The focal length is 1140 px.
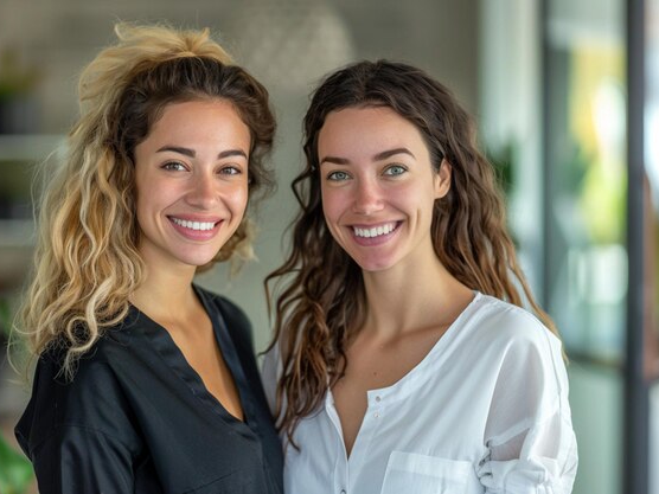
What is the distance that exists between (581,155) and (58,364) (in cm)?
321

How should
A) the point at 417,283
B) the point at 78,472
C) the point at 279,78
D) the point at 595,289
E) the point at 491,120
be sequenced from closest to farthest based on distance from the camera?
1. the point at 78,472
2. the point at 417,283
3. the point at 279,78
4. the point at 595,289
5. the point at 491,120

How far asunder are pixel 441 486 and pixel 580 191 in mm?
2955

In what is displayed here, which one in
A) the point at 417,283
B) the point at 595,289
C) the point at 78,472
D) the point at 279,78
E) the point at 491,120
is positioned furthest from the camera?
the point at 491,120

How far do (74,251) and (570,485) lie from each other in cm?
94

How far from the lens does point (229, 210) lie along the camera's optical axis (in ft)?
6.84

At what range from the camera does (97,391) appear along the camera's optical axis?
185cm

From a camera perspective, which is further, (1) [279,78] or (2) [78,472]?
(1) [279,78]

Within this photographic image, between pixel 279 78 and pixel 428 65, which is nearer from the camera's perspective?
pixel 279 78

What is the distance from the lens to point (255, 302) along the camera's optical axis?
4731 mm

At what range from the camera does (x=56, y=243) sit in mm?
1984

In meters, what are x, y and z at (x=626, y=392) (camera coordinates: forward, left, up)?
(3.79, -0.98, -0.48)

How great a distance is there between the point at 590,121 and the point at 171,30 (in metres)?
2.74

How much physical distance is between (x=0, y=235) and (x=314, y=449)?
3674 mm

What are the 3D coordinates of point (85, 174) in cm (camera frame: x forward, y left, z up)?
(200, 43, 13)

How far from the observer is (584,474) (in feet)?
14.7

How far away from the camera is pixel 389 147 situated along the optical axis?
2.02 meters

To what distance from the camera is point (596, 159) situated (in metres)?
4.50

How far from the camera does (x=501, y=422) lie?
192 centimetres

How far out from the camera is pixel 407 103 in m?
2.04

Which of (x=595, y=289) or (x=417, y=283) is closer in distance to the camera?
(x=417, y=283)

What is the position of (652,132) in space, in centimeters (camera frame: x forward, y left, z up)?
(386, -109, 39)

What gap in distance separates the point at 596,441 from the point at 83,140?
2.89 metres
